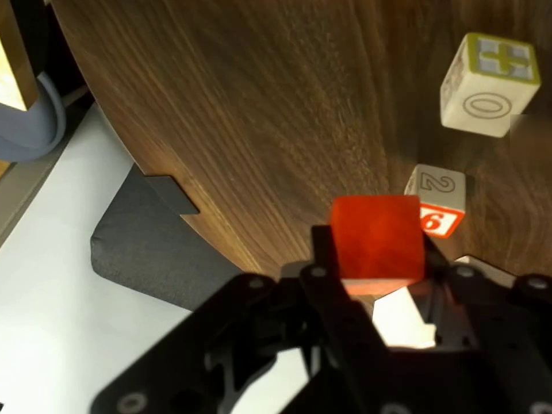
I want the one farther from the camera, the point at (x=69, y=369) or the orange block at (x=376, y=239).
=> the point at (x=69, y=369)
Can you tell if the point at (x=58, y=155) is closer to the camera than the point at (x=353, y=135)? Yes or no?
=> no
What's the distance from my viewpoint to the point at (x=524, y=368)? I need it in mm.
=> ~78 millimetres
Quick one: depth of the point at (x=45, y=83)? I need it in mm.
=> ~1315 millimetres
Which is more close to camera, the point at (x=190, y=391) or the point at (x=3, y=310)?
=> the point at (x=190, y=391)
